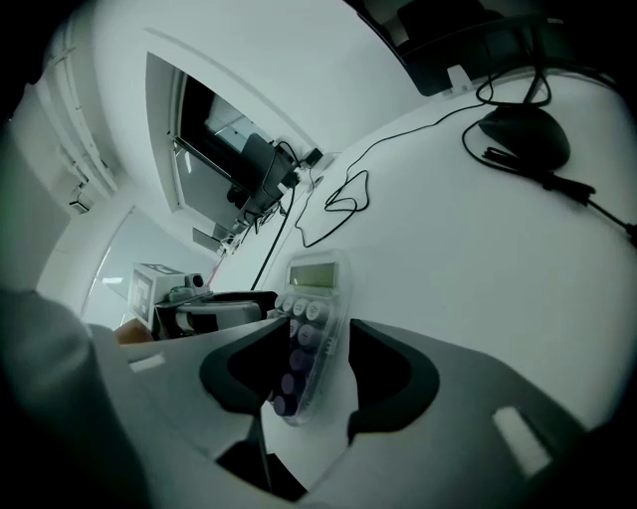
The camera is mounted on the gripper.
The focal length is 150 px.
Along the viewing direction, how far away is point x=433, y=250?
Around 101 millimetres.
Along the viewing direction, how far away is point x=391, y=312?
Around 101 millimetres.
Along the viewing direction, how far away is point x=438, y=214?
Around 110 millimetres.
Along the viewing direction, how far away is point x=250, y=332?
Around 69 millimetres.
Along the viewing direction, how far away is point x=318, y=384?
Around 102 millimetres.
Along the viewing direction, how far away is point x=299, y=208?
Around 392 millimetres.
